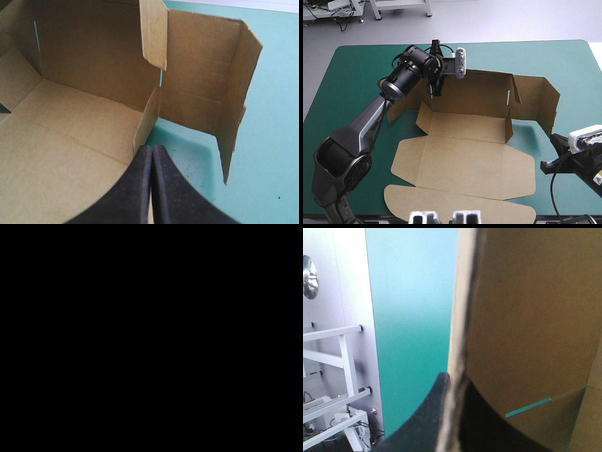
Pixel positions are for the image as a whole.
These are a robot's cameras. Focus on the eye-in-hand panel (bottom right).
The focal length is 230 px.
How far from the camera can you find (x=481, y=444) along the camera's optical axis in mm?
60

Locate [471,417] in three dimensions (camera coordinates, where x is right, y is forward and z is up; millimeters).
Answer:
(7, 76, -29)

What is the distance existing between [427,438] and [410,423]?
1.1 cm

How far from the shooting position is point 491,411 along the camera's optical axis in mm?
81

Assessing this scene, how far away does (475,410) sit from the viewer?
8.0 cm

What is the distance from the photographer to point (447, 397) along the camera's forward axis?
9.2cm

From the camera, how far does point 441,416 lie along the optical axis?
7.7 centimetres

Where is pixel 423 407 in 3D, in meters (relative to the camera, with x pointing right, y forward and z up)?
(-0.010, 0.083, -0.029)

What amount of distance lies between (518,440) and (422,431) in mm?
27

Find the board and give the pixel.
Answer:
(528,320)

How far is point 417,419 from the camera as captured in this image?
7.6 cm

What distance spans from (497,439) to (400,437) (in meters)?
0.03

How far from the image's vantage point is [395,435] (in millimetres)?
67

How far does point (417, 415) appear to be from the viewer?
0.08m
